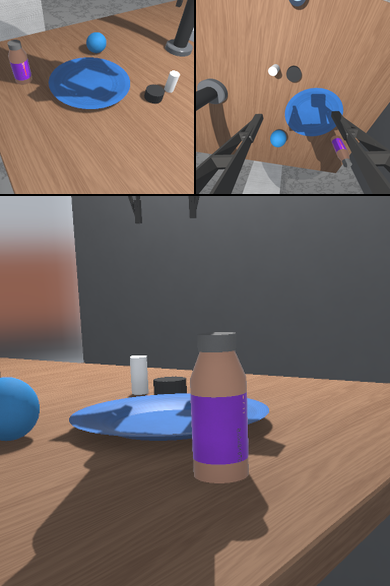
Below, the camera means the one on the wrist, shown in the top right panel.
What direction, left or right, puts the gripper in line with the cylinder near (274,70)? Left.
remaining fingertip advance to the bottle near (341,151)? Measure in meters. About 0.17 meters.
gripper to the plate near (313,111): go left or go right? Right.
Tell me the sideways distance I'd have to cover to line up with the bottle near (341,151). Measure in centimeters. Right: 18 centimeters.
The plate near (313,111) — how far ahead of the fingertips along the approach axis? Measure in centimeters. About 24 centimeters.
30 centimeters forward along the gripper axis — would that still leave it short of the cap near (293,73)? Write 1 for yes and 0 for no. 0
